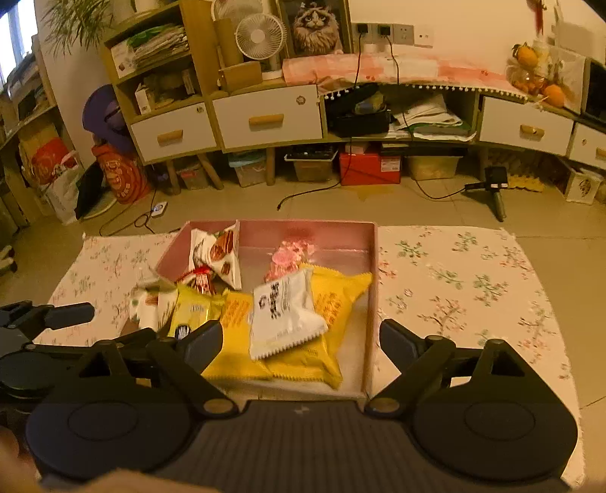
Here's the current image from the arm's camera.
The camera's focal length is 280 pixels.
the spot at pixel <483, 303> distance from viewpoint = 26.4 cm.
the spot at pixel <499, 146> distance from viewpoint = 77.6 cm.
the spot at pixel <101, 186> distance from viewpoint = 139.5 cm.
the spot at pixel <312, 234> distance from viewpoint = 34.1 cm.
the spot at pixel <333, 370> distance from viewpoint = 21.4 cm.
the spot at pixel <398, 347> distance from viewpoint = 10.9 cm.
